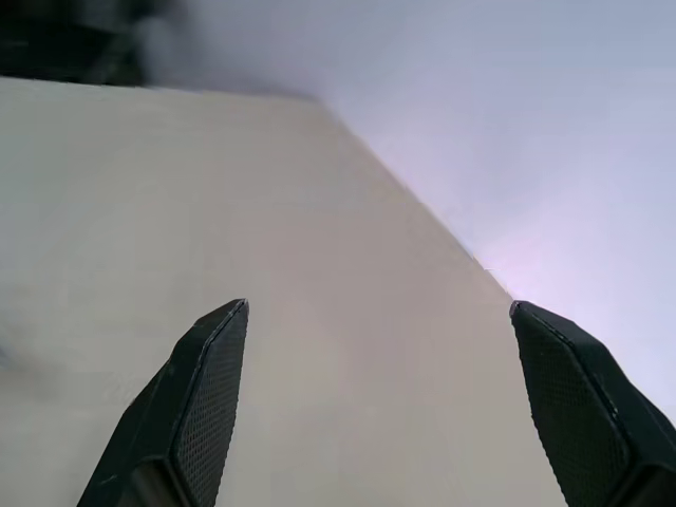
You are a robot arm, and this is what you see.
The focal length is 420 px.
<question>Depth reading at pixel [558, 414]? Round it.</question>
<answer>8 cm.</answer>
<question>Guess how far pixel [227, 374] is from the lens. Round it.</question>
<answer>9 cm.</answer>
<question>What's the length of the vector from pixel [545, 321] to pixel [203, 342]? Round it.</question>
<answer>7 cm.</answer>
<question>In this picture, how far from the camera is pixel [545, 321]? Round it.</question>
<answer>9 cm.</answer>
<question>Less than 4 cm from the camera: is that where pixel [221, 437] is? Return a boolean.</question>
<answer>False</answer>
